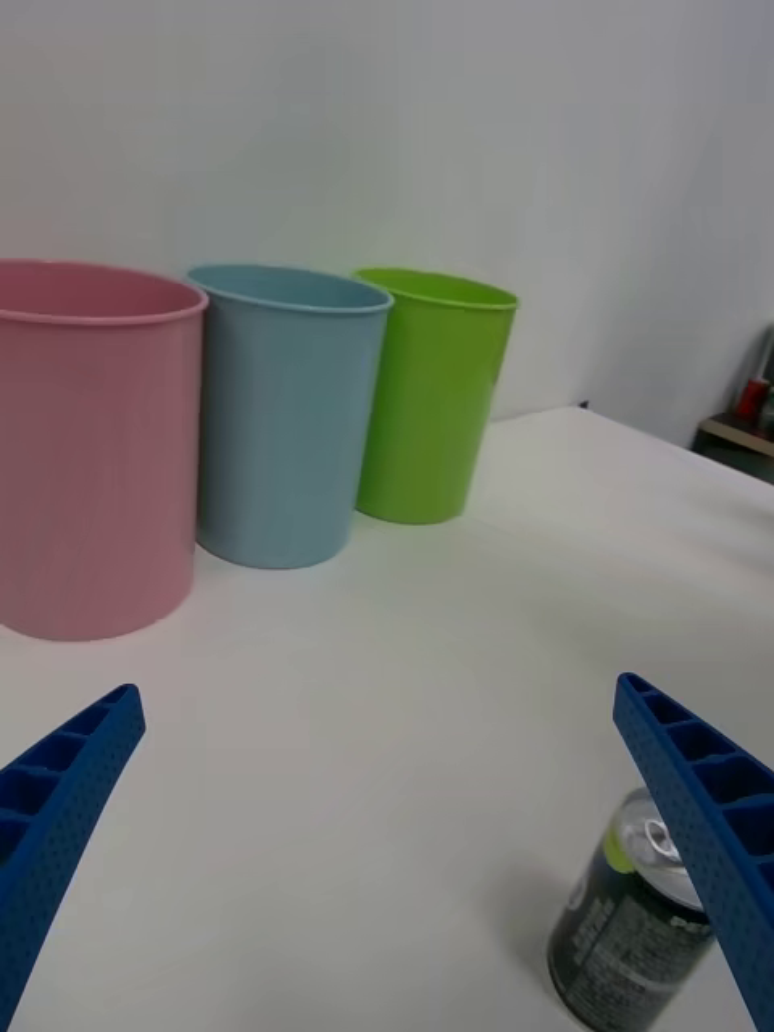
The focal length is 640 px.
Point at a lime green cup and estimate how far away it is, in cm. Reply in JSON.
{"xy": [428, 389], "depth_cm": 57.6}
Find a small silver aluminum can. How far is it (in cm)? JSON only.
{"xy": [626, 926], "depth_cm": 24.4}
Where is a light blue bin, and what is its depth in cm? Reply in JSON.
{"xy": [291, 410], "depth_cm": 47.4}
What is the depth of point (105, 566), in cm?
41.6
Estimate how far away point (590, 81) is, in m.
0.749
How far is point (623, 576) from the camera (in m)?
0.625
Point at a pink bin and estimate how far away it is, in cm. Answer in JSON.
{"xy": [87, 445], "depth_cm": 37.0}
